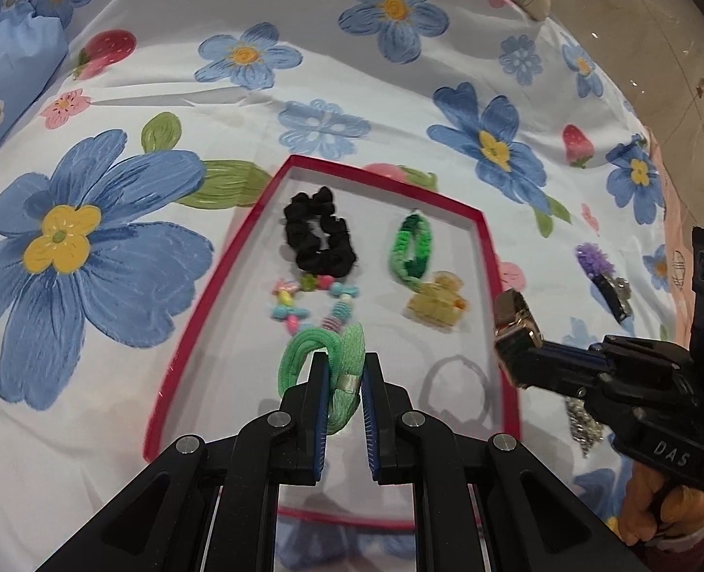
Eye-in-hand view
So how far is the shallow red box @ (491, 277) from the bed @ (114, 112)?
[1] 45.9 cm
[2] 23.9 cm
[1] 45.9 cm
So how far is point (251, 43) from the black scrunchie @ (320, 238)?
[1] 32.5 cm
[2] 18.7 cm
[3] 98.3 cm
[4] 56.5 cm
[1] 32.5 cm
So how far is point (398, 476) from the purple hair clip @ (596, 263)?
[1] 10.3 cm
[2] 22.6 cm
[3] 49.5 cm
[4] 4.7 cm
[3] 49.5 cm
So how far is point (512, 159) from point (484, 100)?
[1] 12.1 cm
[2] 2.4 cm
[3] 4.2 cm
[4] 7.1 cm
[1] 12.1 cm
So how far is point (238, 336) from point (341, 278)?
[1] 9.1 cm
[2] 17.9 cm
[1] 9.1 cm
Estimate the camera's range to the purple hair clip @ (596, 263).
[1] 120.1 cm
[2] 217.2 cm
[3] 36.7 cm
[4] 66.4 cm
[3] 36.7 cm
